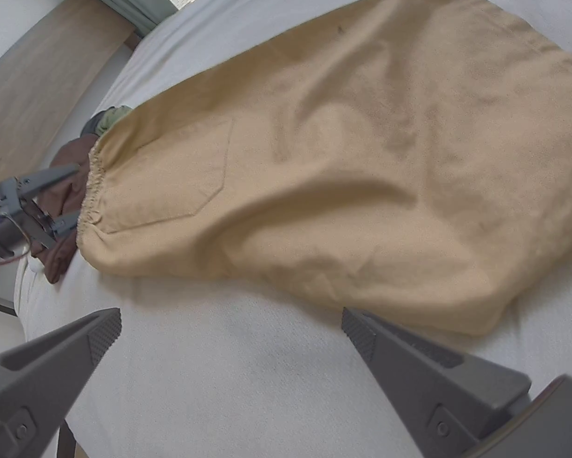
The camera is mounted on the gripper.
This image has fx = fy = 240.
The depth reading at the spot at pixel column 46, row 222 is twenty-one centimetres.
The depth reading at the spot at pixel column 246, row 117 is twenty centimetres.
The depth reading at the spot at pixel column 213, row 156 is nineteen centimetres.
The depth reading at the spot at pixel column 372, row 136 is fifteen centimetres.
